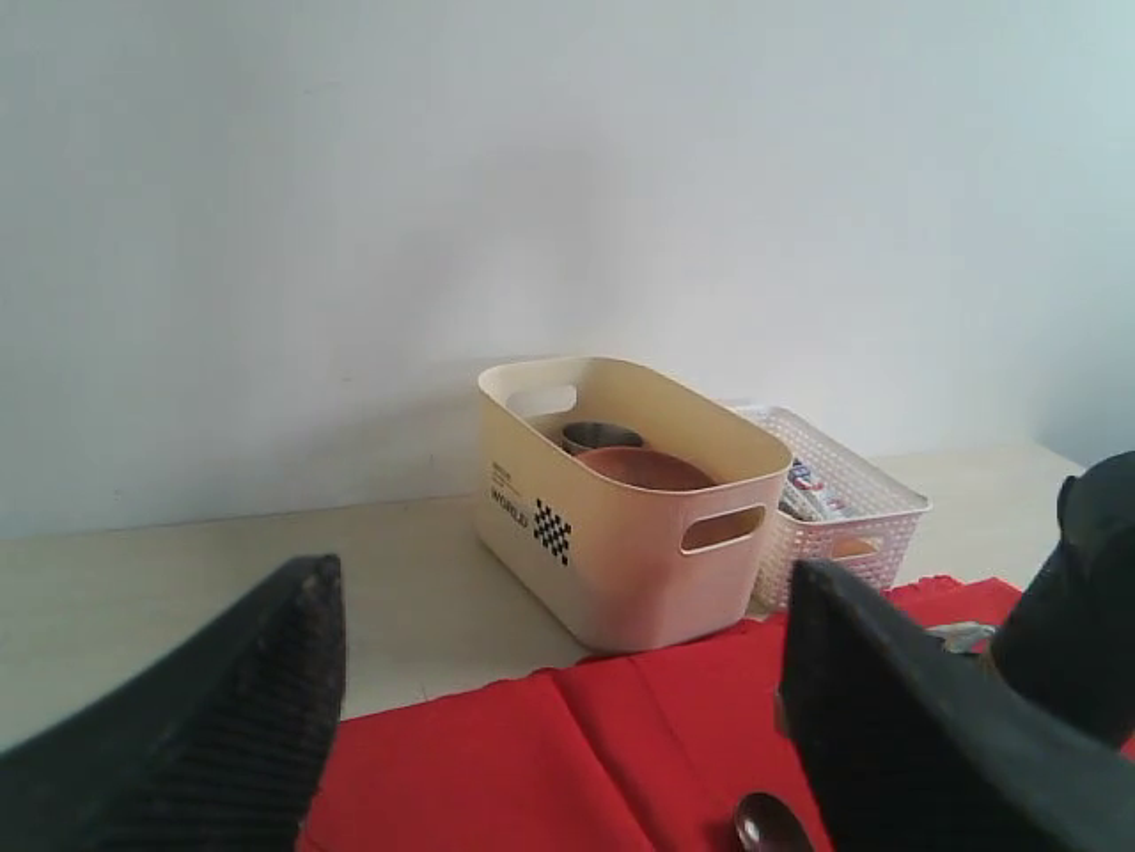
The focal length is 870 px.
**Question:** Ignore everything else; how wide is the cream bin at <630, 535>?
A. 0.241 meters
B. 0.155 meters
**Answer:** A.

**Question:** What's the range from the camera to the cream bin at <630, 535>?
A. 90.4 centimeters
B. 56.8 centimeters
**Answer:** B.

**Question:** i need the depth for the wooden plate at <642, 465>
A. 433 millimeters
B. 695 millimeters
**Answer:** B.

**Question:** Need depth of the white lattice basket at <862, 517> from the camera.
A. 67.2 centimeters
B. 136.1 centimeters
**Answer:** A.

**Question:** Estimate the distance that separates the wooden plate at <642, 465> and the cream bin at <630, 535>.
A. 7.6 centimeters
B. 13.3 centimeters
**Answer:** B.

